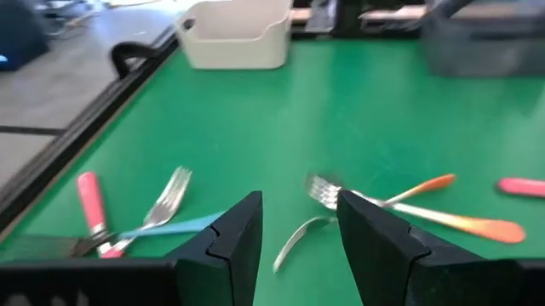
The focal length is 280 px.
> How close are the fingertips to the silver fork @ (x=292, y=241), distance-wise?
My estimate: 158 millimeters.
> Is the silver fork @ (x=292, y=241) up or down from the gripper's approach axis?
Go down.
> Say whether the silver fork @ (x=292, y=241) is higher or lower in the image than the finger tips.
In the image, the silver fork @ (x=292, y=241) appears lower than the finger tips.
